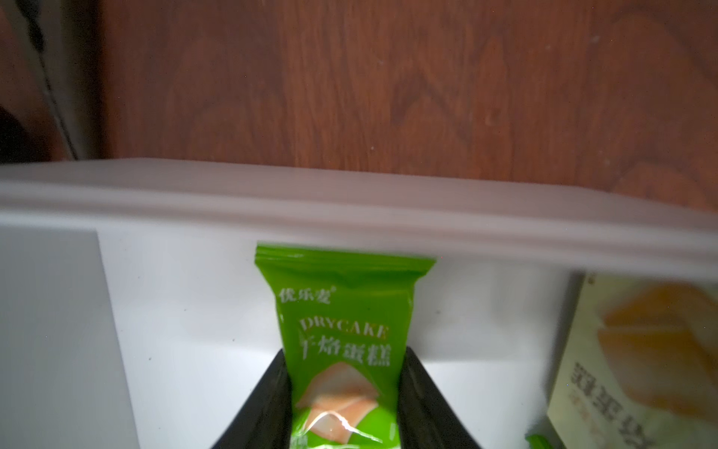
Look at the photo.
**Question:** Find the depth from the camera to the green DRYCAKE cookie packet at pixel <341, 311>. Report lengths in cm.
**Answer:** 6.9 cm, roughly.

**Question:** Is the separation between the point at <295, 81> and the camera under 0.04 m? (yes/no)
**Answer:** No.

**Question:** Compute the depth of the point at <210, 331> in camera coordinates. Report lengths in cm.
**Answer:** Its depth is about 10.1 cm.

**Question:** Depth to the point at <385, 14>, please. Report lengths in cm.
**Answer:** Maybe 7.5 cm.

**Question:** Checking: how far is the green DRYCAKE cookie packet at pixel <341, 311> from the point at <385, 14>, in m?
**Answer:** Close to 0.082 m.

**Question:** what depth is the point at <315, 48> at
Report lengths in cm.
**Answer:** Around 7.7 cm.

